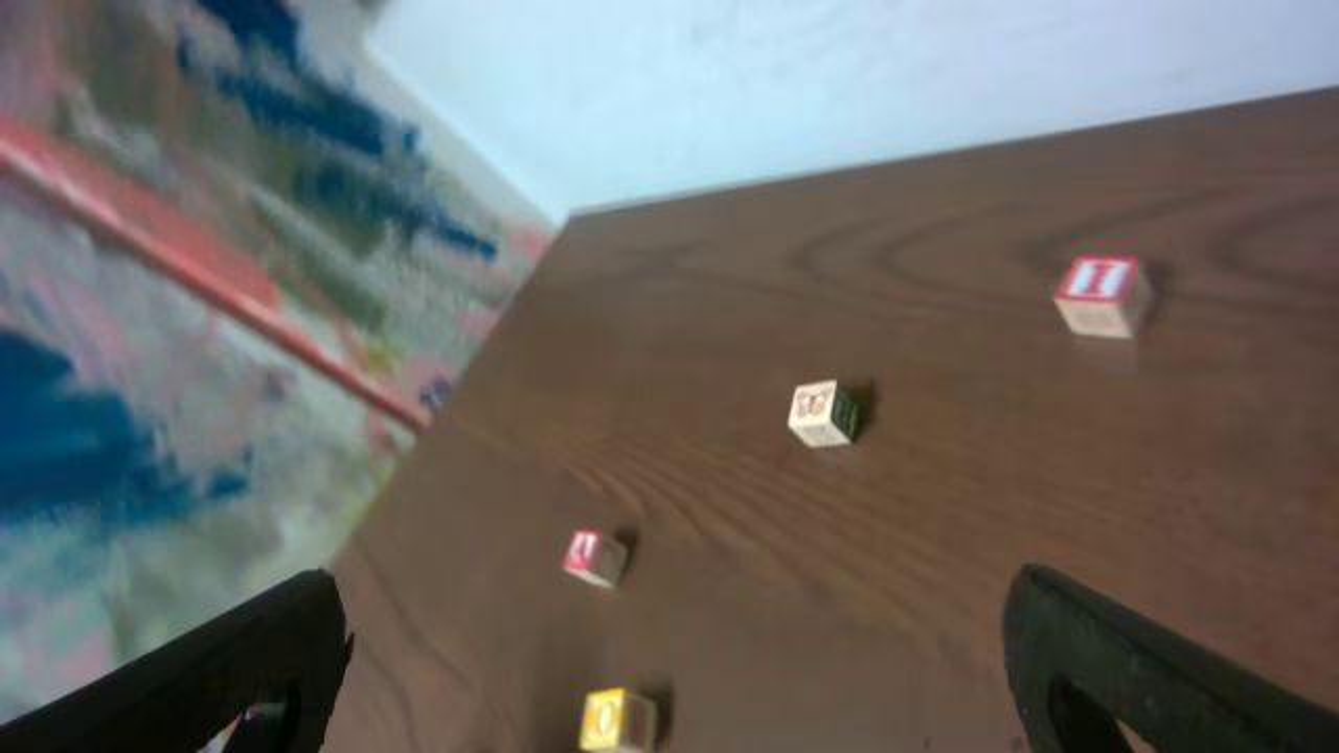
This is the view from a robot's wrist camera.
From the image, the width of the block seen at (1103, 293) is estimated at 0.05 metres.
From the viewpoint of this photo, the yellow cube seen at (620, 712) is 0.38 metres away.
In this image, the depth of the red-bordered white cube seen at (597, 555) is roughly 0.48 metres.
From where the picture was taken, the block seen at (1103, 293) is about 0.33 metres away.
A straight line from the block seen at (1103, 293) to the red-bordered white cube seen at (597, 555) would be 0.35 metres long.
